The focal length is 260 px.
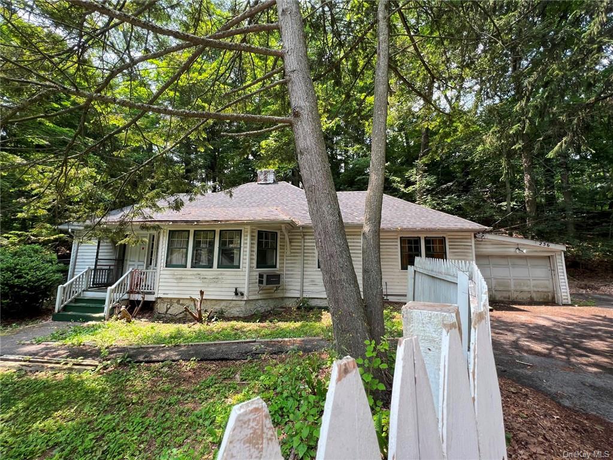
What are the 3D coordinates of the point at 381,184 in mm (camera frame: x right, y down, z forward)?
(1018, -619, 3543)

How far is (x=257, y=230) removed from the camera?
9461 millimetres

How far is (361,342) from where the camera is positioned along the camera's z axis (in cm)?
259

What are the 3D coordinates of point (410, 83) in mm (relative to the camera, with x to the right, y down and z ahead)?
(2363, -3314, 5906)

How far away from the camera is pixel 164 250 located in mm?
9414

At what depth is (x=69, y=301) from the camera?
916cm

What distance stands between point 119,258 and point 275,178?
830cm

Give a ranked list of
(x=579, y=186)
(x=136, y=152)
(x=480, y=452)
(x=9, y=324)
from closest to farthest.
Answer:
1. (x=480, y=452)
2. (x=9, y=324)
3. (x=136, y=152)
4. (x=579, y=186)

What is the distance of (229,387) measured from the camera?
376 cm

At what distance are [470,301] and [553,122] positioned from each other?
908cm

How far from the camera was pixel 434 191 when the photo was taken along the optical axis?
18.1m

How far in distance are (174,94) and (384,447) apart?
610 centimetres

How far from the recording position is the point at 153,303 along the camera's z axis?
9.92 m

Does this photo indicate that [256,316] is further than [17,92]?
Yes

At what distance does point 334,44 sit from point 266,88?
3385 millimetres

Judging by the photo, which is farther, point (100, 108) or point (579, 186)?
point (579, 186)

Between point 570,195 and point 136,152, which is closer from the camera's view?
point 136,152

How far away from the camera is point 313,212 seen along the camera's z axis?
117 inches

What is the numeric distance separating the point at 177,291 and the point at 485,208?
18.0 metres

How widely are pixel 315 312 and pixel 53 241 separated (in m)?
11.2

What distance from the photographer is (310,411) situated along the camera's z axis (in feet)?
6.38

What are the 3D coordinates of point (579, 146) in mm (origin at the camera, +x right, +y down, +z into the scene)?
(7983, -2456, 7629)

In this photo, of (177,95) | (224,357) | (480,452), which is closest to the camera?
(480,452)
